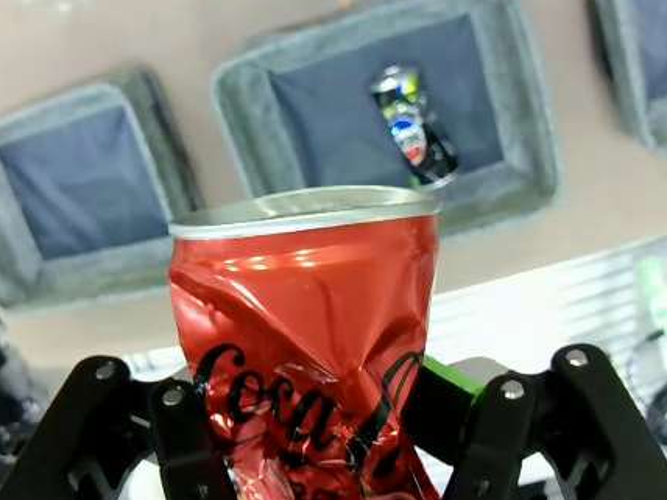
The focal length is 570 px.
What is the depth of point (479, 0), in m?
0.499
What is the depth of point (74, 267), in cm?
68.4
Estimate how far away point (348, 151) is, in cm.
58.1
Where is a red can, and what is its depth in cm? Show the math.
Position in the image: (301, 288)
Endpoints: (183, 348), (423, 348)
Apparent span = 423 − 183 = 240 px
True span ≈ 4.6 cm
Depth = focal length × true span / apparent span = 570 × 4.6 / 240 = 10.9 cm
